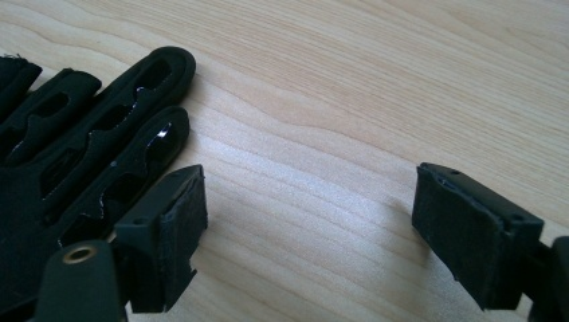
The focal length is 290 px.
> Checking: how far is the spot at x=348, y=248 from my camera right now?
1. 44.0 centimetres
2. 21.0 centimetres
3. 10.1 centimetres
3
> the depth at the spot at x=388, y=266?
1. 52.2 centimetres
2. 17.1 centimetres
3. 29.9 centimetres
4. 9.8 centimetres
4
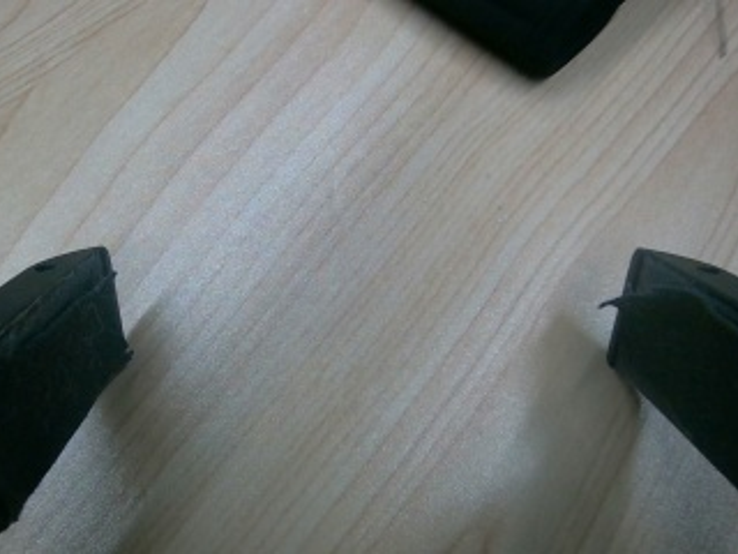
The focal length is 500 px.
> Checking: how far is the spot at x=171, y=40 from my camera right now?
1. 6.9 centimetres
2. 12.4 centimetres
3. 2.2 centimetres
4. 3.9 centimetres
2
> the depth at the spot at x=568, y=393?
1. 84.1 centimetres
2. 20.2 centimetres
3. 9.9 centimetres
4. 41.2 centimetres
3
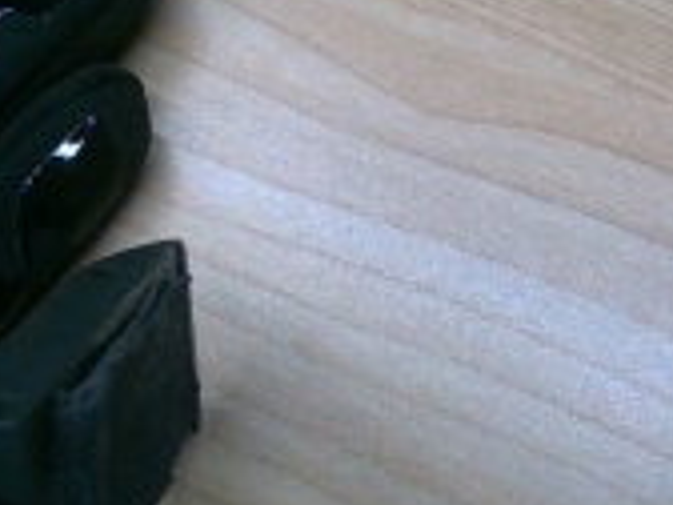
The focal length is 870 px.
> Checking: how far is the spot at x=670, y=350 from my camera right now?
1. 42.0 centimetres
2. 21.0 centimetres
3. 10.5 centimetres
3
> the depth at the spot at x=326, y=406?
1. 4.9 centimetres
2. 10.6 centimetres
2
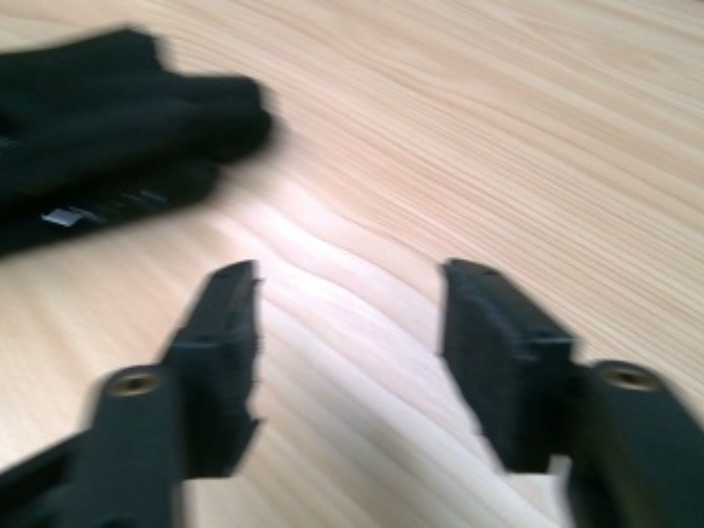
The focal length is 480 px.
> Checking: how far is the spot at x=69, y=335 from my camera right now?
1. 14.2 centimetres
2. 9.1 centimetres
1
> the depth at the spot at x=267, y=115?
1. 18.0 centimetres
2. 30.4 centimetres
1
